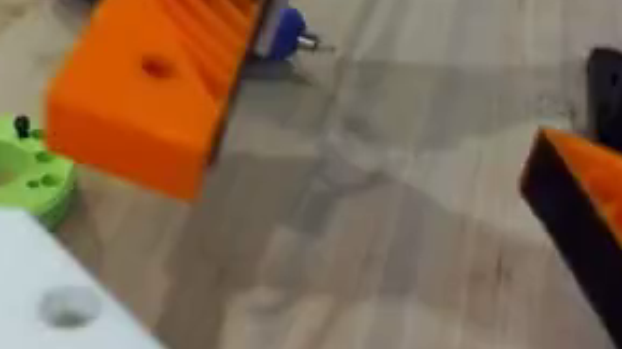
| camera depth of point (128,330) (inches) | 5.1 |
| point (343,201) depth value (inches) | 17.2 |
| depth of point (119,61) (inches) | 6.9 |
| estimated depth of point (265,203) (inches) | 16.7 |
